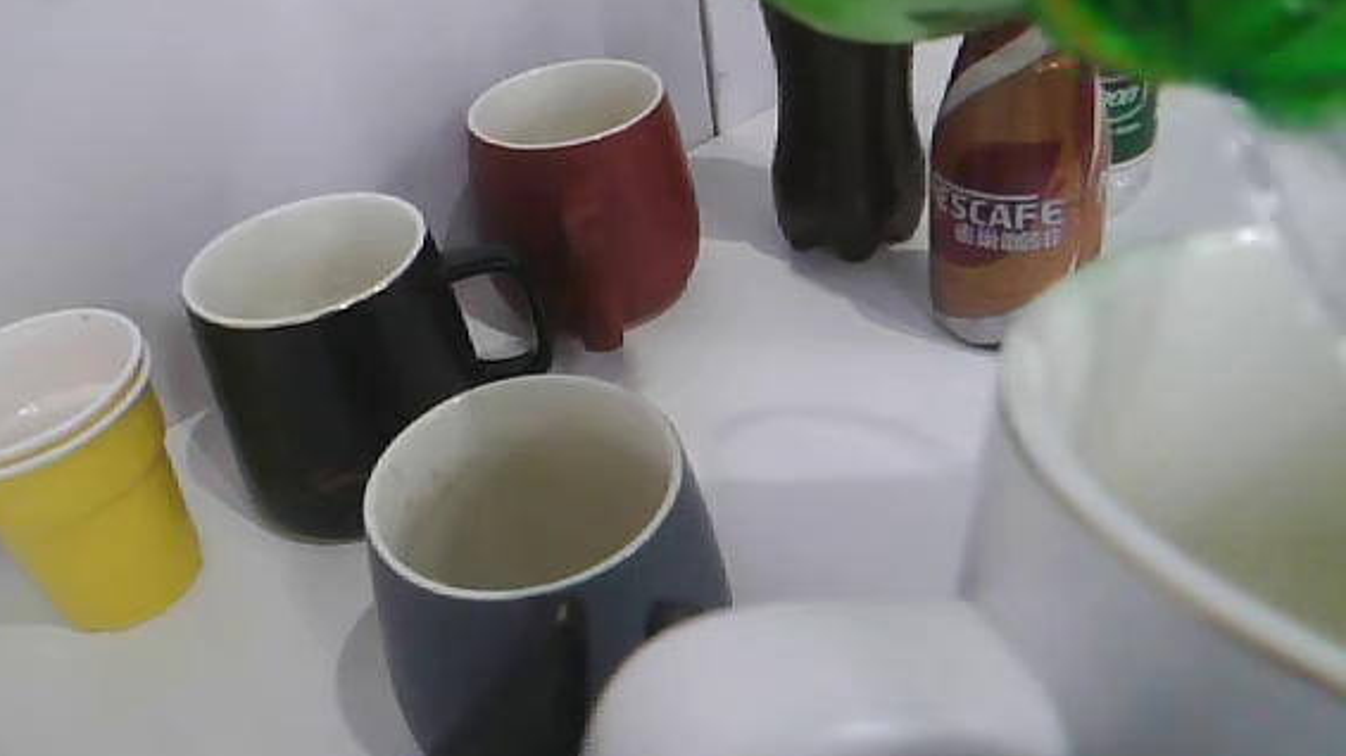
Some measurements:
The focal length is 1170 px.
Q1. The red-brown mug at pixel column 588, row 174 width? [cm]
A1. 9.1 cm.

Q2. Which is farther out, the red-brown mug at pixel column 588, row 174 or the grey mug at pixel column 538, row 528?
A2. The red-brown mug.

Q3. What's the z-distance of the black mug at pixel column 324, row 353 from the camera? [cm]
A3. 36.1 cm.

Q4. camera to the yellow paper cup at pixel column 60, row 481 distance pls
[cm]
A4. 33.8 cm.

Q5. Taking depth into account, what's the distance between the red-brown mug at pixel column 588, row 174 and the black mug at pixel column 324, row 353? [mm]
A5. 127 mm.

